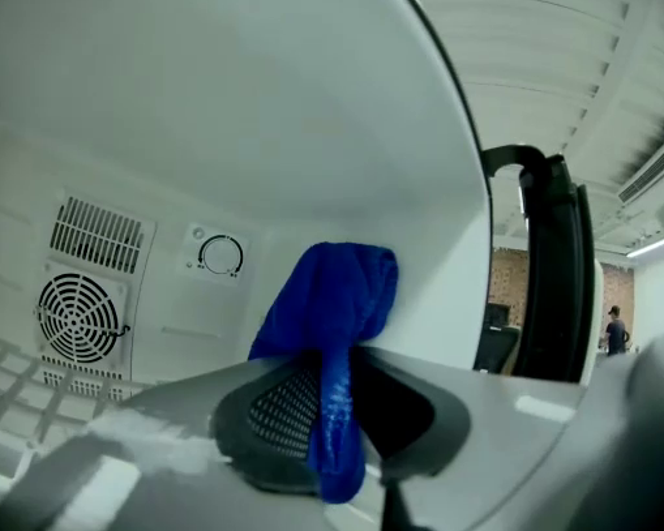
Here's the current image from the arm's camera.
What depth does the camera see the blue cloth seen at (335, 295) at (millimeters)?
108 mm.

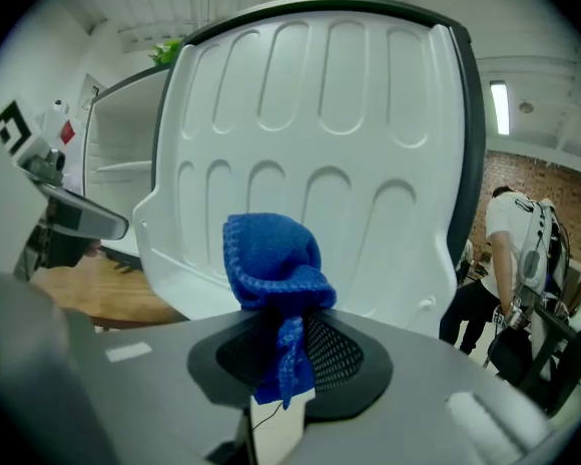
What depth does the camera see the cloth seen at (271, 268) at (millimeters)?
93 mm.

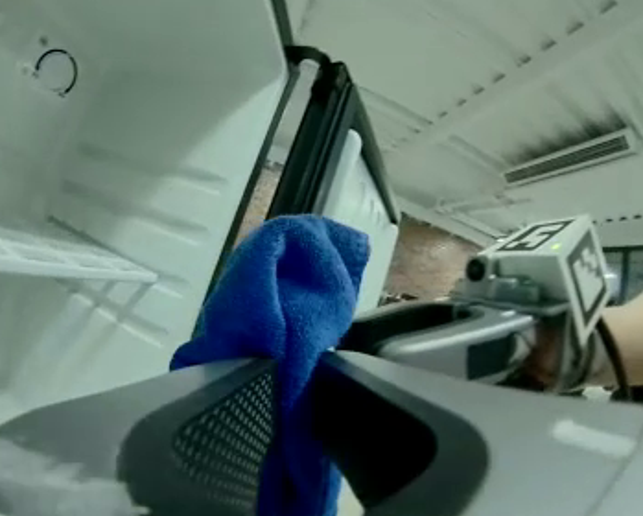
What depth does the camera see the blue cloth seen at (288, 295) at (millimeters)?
108 mm.

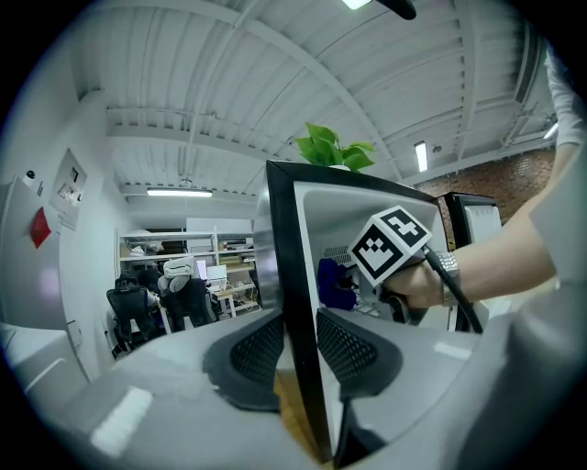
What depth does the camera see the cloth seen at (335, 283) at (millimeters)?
250 mm.

